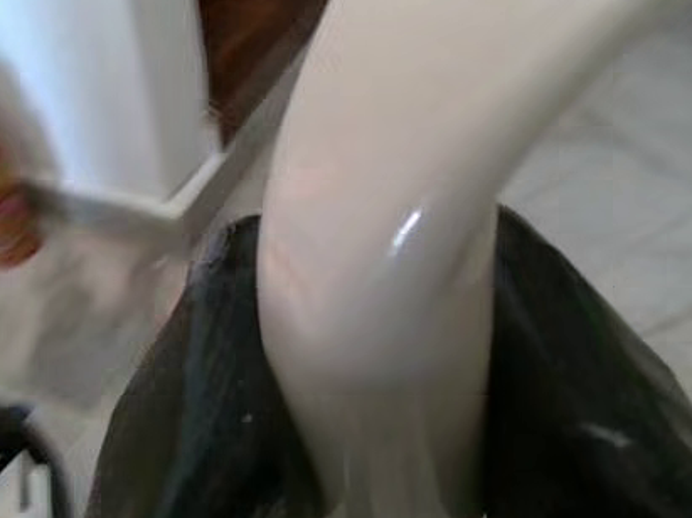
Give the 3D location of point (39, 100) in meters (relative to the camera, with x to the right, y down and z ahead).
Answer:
(-0.432, -0.224, 0.915)

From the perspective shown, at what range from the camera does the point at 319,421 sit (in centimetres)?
6.2

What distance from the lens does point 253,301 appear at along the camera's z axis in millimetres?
63

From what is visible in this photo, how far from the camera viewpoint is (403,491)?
68mm

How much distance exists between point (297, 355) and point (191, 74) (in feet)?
3.095

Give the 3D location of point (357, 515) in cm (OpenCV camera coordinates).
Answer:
(0.1, 2.7, 7.1)

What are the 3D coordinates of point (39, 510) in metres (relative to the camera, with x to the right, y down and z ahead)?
(-0.251, 0.206, 0.533)

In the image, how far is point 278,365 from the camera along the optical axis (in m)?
0.061

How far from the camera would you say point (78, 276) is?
3.319 feet

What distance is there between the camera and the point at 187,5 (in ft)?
2.901

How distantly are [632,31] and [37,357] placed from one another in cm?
96.3

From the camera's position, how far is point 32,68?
2.872ft

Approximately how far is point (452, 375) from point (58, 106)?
973 millimetres

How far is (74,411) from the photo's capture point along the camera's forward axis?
85.1cm

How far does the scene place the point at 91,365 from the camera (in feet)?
2.944
